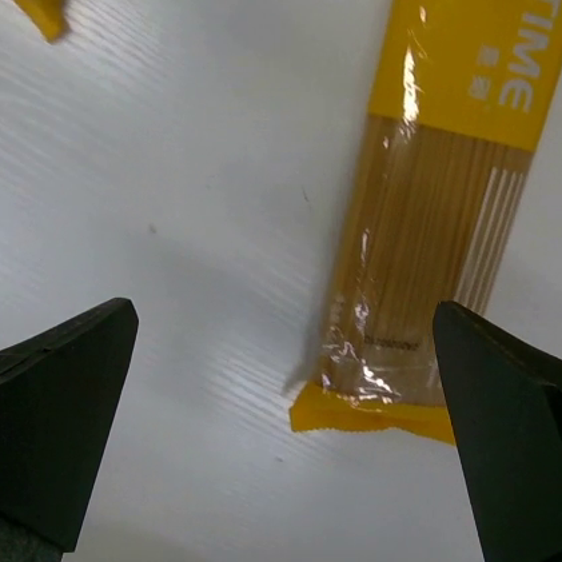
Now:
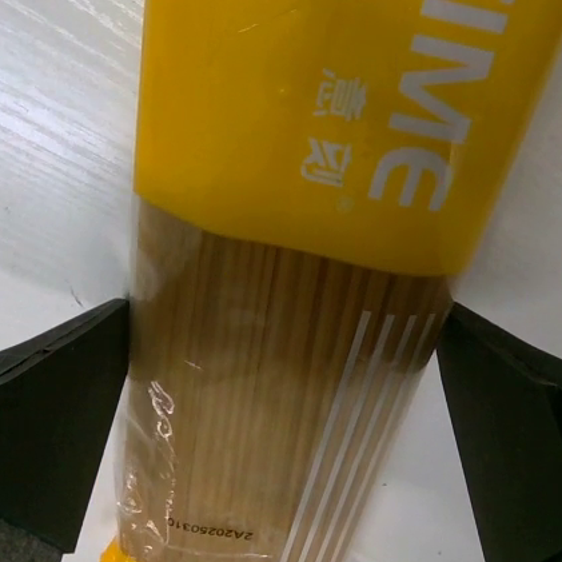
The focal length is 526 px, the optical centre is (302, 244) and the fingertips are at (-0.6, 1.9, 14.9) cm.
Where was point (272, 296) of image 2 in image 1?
[448, 161]
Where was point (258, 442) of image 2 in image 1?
[430, 266]
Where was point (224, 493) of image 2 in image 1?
[404, 310]
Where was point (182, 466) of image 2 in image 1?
[380, 290]
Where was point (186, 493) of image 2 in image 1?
[379, 312]
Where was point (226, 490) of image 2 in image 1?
[405, 308]
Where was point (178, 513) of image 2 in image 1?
[372, 330]
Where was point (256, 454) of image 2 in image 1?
[428, 273]
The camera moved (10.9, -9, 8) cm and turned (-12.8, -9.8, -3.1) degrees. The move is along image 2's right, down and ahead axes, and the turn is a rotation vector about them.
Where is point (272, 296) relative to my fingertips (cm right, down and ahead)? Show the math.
Same point in image 1: (448, 161)
Lens distortion: small
Without the rotation = (448, 161) rotated by (12.8, 9.8, 3.1) degrees = (573, 35)
Parallax in x = 573 - 272 = 301 px
Pixels from centre = 573 - 302 = 271 px
Depth = (focal length * move right - pixels from centre * move ahead) / parallax = (526 * 10.9 - 271 * 8) / 301 = (5733.4 - 2168) / 301 = 3565.4 / 301 = 11.8 cm
Right of the camera = (x - centre x) * depth / focal length = (272 - 302) * 11.8 / 526 = -0.7 cm
Down from the camera = (y - centre y) * depth / focal length = (296 - 244) * 11.8 / 526 = 1.2 cm
From the fingertips = (right, down, depth) - fingertips = (-0.7, 1.2, 11.8) - (-0.6, 1.9, 14.9) = (-0.1, -0.7, -3.1) cm
Between the fingers? no
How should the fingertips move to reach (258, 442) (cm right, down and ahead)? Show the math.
Same point in image 1: (430, 266)
Lens distortion: small
Without the rotation = (430, 266) rotated by (12.8, 9.8, 3.1) degrees = (535, 155)
Parallax in y = 155 - 442 = -287 px
Pixels from centre = 155 - 244 = -89 px
Depth = (focal length * move down - pixels from centre * move ahead) / parallax = (526 * (-9) - (-89) * 8) / (-287) = (-4734 - (-712)) / (-287) = -4022 / (-287) = 14.0 cm
Right of the camera = (x - centre x) * depth / focal length = (258 - 302) * 14.0 / 526 = -1.2 cm
Down from the camera = (y - centre y) * depth / focal length = (442 - 244) * 14.0 / 526 = 5.3 cm
From the fingertips = (right, down, depth) - fingertips = (-1.2, 5.3, 14.0) - (-0.6, 1.9, 14.9) = (-0.6, 3.4, -0.9) cm
Between the fingers? maybe
